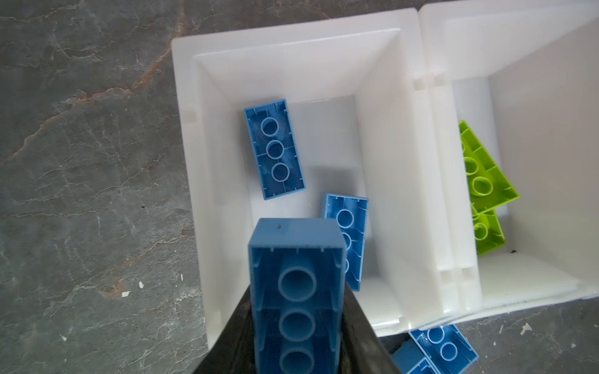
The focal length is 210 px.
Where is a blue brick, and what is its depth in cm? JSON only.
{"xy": [296, 248], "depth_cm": 6.7}
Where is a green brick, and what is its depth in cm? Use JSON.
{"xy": [494, 192], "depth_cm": 14.8}
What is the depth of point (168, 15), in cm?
17.6
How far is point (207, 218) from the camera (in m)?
0.10
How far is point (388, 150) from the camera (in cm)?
12.5
